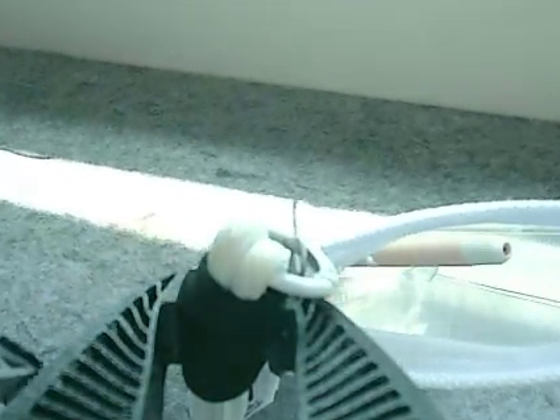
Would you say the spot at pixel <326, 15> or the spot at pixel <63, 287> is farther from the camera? The spot at pixel <326, 15>
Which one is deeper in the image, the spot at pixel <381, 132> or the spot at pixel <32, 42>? The spot at pixel <32, 42>
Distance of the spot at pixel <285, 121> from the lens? About 47.4 cm
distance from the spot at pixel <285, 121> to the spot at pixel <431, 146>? About 11.5 cm
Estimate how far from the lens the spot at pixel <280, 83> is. About 52.1 cm
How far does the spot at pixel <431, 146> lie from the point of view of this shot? About 45.0 cm
